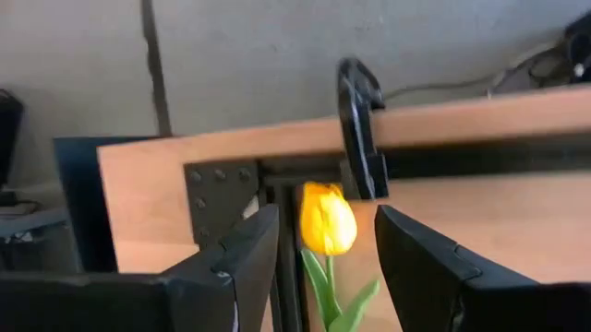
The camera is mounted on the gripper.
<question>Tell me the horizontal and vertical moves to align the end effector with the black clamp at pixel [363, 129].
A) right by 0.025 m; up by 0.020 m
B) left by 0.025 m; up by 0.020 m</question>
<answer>A) right by 0.025 m; up by 0.020 m</answer>
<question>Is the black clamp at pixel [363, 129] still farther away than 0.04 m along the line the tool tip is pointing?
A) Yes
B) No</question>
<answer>A) Yes</answer>
